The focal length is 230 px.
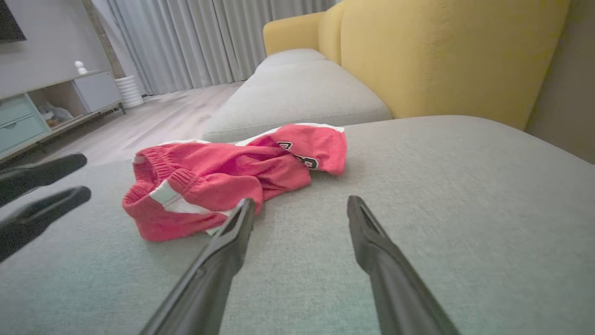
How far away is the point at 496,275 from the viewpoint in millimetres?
161

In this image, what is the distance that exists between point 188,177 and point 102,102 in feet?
9.970

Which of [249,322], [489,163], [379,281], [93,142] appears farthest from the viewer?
[93,142]

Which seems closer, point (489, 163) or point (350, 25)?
point (489, 163)

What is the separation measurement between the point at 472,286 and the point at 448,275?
0.016 m

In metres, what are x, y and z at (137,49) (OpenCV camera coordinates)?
(-2.346, -2.001, 3.242)

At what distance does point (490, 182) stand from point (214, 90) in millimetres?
3536

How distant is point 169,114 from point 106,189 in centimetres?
238.7

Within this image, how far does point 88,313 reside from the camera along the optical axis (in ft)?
0.564

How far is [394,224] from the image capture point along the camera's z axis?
8.13 inches

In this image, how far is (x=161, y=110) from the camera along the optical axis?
2.511m

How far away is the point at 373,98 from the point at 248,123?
367 millimetres

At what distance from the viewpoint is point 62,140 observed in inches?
83.04

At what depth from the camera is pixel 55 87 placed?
6.703 ft

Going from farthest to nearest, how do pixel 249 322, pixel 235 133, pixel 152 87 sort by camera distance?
pixel 152 87
pixel 235 133
pixel 249 322

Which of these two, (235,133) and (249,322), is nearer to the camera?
(249,322)

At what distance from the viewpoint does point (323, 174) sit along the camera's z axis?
279 millimetres

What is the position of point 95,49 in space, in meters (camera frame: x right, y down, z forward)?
(-2.450, -1.655, 2.645)

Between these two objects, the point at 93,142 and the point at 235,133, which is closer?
the point at 235,133

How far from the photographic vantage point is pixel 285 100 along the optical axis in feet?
2.266

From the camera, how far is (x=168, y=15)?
3043 millimetres

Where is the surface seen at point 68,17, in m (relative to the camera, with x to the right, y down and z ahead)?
(-2.524, -1.855, 2.324)

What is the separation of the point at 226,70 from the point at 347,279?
12.810 ft
